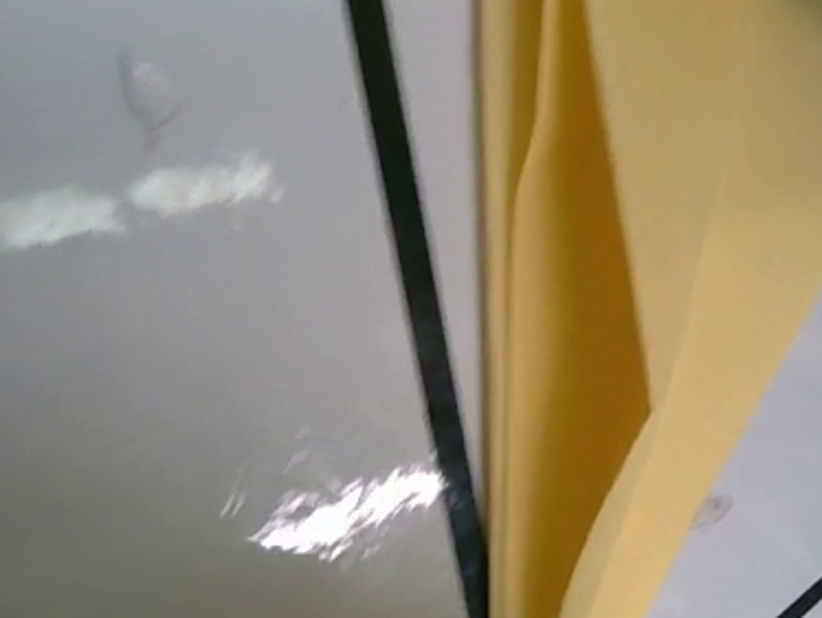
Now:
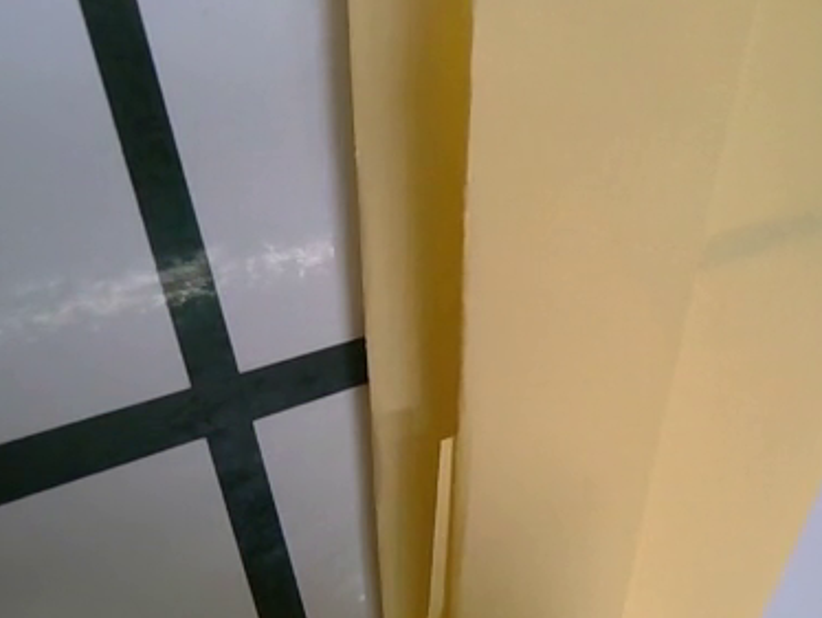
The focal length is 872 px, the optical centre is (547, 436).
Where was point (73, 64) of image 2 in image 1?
out of view
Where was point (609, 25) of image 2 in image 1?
out of view
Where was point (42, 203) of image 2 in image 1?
out of view
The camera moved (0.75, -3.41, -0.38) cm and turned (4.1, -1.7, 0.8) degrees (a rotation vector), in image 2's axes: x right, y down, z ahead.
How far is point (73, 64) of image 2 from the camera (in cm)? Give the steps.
Match in image 1: out of view, so can't triangulate
Estimated depth: about 5.9 cm
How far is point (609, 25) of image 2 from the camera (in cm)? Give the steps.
Match in image 1: out of view, so can't triangulate
Estimated depth: about 9.2 cm
